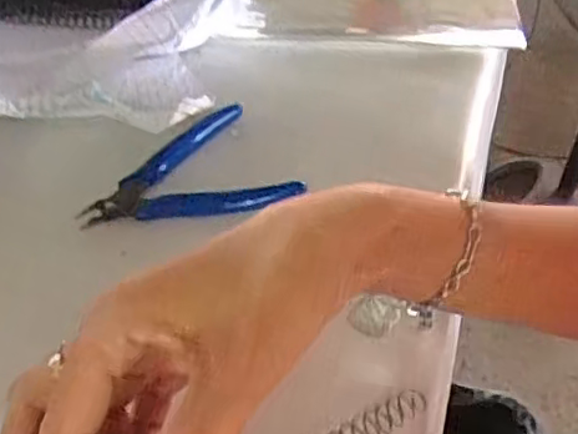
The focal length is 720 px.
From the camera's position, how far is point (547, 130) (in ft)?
4.761

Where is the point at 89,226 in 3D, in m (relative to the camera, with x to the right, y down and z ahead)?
(-0.105, 0.006, 0.415)

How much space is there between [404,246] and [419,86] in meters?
0.263

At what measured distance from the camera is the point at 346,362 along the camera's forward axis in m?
0.339

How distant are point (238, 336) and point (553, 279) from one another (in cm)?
16.0

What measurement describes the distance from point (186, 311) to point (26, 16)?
389 millimetres

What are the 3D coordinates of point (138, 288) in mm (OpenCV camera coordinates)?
(-46, 23, 238)

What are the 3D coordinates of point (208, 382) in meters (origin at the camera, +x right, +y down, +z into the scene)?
(-0.023, 0.049, 0.217)

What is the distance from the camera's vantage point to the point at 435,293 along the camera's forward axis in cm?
29.3

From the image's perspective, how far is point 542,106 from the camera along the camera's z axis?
1.398 m

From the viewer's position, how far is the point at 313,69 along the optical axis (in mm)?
518

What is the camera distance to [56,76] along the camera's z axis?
1.538 feet

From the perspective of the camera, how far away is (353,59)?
515 mm

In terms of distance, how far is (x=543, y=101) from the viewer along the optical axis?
138.4 cm

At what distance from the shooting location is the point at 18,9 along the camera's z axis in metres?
0.560
